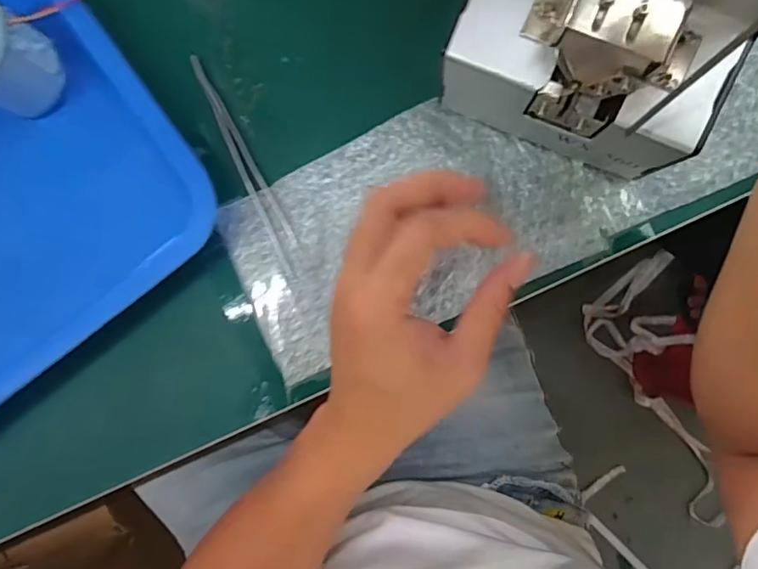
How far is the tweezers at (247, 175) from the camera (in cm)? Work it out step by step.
Edge pixels: (192, 55), (297, 273)
Physical size parallel to the image plane: about 15.0 cm
Size in the image = sqrt((297 - 192)^2 + (273 - 55)^2) = 242 px
Focal length: about 510 px
Distance from the camera = focal length * physical size / size in the image = 510 * 15.0 / 242 = 31.6 cm
